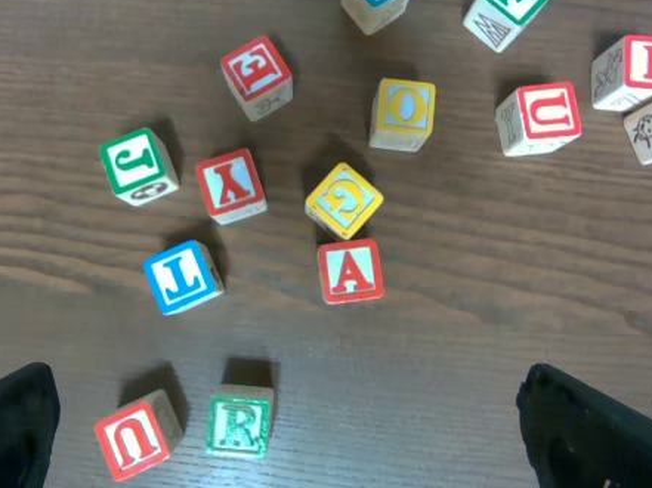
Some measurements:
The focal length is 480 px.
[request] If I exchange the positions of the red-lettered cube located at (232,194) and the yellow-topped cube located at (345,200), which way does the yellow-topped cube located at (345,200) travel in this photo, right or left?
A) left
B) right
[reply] A
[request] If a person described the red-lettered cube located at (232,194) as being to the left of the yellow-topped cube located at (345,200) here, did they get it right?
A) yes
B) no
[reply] A
